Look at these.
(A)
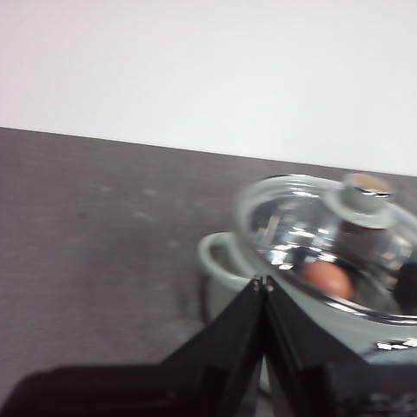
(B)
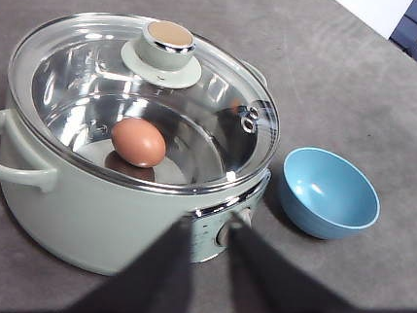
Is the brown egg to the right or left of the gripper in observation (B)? left
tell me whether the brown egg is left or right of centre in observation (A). right
